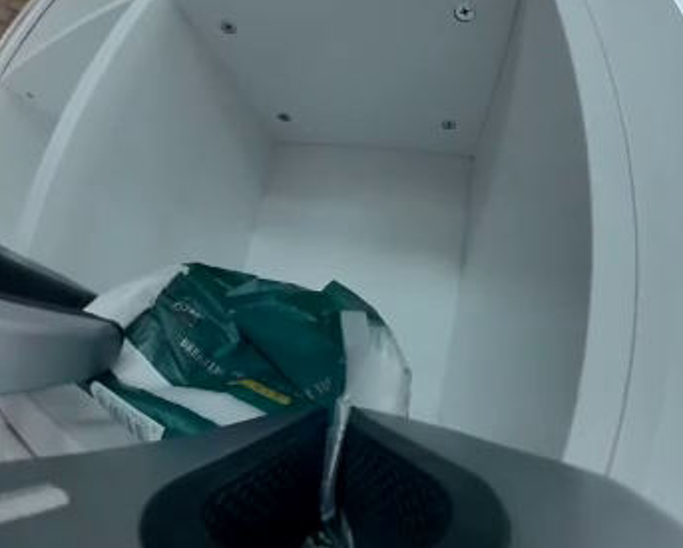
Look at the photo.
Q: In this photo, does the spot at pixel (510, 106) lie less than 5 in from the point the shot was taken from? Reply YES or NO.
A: NO
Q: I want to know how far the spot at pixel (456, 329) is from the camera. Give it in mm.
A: 273 mm
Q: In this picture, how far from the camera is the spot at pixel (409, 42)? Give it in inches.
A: 7.4 in
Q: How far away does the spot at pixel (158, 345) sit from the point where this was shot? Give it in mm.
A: 133 mm
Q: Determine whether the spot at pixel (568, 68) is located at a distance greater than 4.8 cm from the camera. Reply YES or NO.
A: YES
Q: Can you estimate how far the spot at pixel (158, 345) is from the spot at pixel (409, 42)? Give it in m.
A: 0.260 m
